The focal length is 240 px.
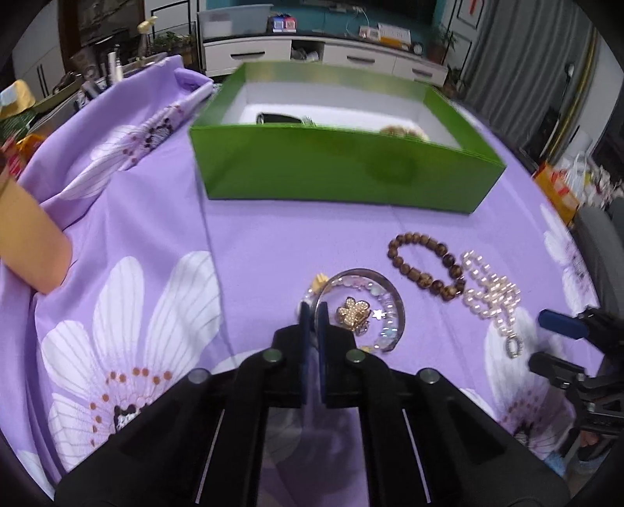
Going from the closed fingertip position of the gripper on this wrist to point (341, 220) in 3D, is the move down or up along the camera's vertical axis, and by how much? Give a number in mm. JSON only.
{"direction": "up", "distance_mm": 57}

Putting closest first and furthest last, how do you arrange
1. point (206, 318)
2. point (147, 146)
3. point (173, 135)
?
point (206, 318) < point (147, 146) < point (173, 135)

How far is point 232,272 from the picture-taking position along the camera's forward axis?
6.32 inches

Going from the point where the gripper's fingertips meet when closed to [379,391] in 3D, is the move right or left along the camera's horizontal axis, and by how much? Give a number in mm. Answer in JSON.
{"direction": "right", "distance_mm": 21}

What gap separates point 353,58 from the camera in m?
1.354

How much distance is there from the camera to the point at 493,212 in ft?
0.766

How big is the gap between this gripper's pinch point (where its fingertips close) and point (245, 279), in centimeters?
5.5

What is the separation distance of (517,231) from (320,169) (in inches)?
10.49

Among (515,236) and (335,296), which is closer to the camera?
(335,296)

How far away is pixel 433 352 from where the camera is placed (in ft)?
0.465

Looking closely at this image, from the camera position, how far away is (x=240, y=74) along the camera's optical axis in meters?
0.235

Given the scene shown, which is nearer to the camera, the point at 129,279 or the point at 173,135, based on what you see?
the point at 129,279

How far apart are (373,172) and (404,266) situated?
3.00 inches

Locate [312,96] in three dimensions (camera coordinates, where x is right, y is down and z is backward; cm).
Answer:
(0.0, -21.6, -29.4)

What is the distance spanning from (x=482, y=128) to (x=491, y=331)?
50.2cm

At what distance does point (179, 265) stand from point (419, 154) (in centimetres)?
19.0

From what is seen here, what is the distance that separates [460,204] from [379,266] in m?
0.121

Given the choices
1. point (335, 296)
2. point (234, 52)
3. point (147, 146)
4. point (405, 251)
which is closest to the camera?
point (335, 296)

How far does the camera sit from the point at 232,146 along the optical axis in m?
0.151

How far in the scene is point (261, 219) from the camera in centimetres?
18.7

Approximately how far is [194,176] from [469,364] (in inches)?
11.18

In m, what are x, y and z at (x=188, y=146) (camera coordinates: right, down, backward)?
(-0.138, -0.113, -0.226)

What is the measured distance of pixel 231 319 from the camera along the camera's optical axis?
143mm

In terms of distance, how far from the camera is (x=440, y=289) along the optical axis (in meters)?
0.162

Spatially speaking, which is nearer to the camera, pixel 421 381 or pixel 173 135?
pixel 421 381

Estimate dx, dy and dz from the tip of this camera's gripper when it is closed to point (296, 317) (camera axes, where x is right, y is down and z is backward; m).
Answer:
(-0.010, 0.010, -0.018)

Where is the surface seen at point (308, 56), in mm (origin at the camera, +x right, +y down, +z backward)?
(-29, -1409, -1354)
